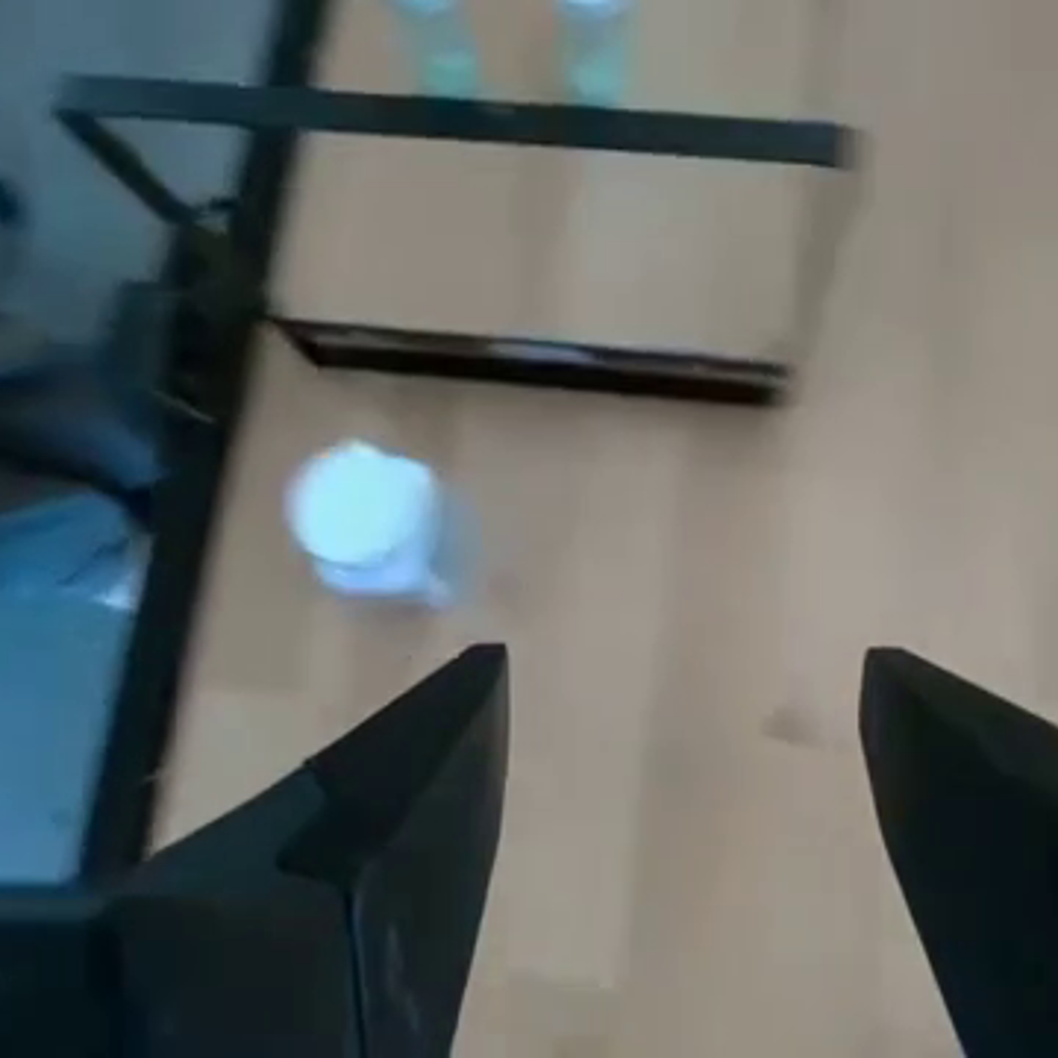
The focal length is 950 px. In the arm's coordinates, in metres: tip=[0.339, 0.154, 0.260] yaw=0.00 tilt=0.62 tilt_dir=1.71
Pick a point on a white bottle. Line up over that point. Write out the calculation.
White bottle: pixel (362, 515)
Going straight down, the gripper lands at: (696, 740)
Gap right in the image ≈ -0.105 m
Gap up in the image ≈ 0.069 m
Image right, in the arm's axes = (cos(yaw), sin(yaw)) = (cos(0.00), sin(0.00)) = (1.000, 0.000)
Image up, in the arm's axes = (-sin(yaw), cos(yaw)) = (0.000, 1.000)
Move = gap right · image right + gap up · image up = -0.105 · (1.000, 0.000) + 0.069 · (0.000, 1.000) = (-0.105, 0.069) m
Goal = tip + move = (0.339, 0.154) + (-0.105, 0.069) = (0.234, 0.223) m
Distance to move = √((-0.105)² + 0.069²) = 0.126 m
Lined up before moving (within 0.02 m)? 0.126 ≥ 0.02, so no
